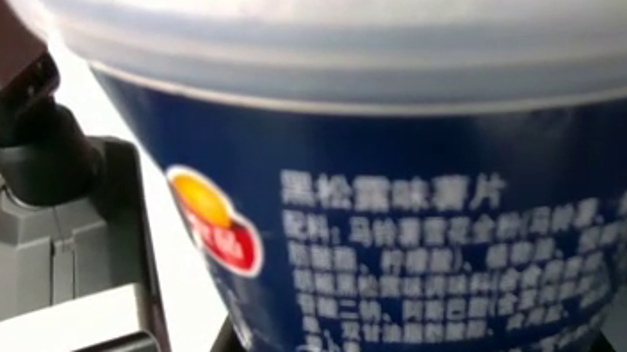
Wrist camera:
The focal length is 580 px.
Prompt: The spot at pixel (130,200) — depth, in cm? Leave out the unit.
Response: 56.6

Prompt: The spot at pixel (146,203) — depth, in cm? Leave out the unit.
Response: 58.0

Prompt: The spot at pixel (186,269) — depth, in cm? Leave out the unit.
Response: 52.3

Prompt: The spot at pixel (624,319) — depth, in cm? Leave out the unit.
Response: 26.3

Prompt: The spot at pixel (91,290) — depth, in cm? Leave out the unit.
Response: 49.2

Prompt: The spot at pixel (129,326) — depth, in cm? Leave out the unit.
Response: 46.3

